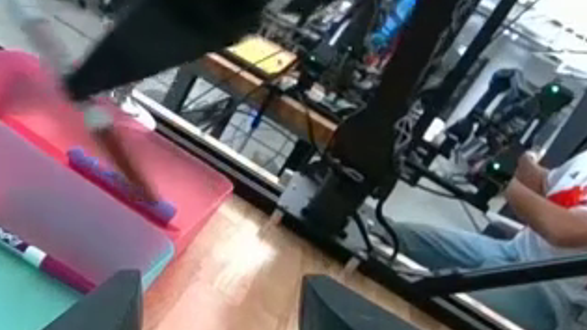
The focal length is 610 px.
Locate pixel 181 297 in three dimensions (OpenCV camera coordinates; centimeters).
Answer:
(-8.8, 10.4, 46.5)

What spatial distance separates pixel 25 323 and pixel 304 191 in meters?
0.529

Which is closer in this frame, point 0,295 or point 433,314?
point 0,295

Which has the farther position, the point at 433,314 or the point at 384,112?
the point at 433,314

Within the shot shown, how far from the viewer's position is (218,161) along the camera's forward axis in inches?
31.97

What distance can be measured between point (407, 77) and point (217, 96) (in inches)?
58.27

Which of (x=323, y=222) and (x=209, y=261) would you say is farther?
(x=323, y=222)

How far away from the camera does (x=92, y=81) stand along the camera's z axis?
0.864 feet

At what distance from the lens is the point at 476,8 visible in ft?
2.072

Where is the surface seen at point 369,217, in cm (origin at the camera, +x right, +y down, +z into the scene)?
(9.7, 7.0, 83.1)

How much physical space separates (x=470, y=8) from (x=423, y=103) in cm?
13.1

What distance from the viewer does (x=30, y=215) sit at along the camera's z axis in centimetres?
39.2

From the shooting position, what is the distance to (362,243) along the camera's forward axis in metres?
0.778

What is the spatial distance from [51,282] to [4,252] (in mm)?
38

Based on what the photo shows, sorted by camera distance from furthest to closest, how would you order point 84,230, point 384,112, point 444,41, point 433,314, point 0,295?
point 433,314 > point 384,112 > point 444,41 > point 84,230 > point 0,295

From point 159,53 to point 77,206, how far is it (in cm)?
16.4

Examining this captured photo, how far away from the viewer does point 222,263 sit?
56.4 centimetres

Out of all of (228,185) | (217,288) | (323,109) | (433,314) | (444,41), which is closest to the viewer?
(217,288)

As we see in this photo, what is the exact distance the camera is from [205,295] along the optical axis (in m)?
0.490

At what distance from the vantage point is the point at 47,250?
15.48 inches

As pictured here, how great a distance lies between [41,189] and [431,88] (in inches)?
18.41

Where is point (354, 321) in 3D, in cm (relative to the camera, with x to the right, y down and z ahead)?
(0.8, 2.2, 8.7)

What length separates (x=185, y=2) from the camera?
0.259 m
